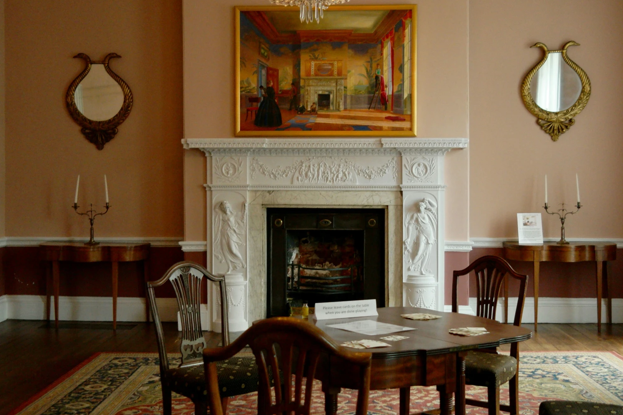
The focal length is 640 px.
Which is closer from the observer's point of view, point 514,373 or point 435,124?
point 514,373

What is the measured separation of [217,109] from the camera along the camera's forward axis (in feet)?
19.4

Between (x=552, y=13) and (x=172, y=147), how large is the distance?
3.93 meters

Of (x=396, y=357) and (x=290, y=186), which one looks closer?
(x=396, y=357)

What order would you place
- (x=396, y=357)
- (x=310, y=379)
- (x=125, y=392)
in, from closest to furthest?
(x=310, y=379) → (x=396, y=357) → (x=125, y=392)

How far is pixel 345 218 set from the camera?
19.4ft

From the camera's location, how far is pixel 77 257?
5.94 metres

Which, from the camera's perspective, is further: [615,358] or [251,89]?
[251,89]

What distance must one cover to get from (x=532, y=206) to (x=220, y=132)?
3.08 metres

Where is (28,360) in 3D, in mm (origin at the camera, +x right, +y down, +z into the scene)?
(-2154, 1164, 4901)

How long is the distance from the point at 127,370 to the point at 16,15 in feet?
12.9

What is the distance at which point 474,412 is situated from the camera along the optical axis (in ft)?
12.2

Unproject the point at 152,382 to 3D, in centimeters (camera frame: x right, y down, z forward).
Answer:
(-107, 118, 431)

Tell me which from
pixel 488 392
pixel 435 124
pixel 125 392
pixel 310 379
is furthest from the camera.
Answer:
pixel 435 124

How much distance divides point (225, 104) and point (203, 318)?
6.58 ft

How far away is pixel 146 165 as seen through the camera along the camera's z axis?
6323mm

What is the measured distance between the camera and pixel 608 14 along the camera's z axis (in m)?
6.06

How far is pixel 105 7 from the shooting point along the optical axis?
6322 millimetres

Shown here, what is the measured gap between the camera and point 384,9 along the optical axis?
5801 mm

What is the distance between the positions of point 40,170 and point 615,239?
18.7ft

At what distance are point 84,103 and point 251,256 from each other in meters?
2.29

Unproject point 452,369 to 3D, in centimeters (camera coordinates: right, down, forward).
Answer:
(56, 64, 253)

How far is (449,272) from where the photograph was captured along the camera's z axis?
5.98 metres
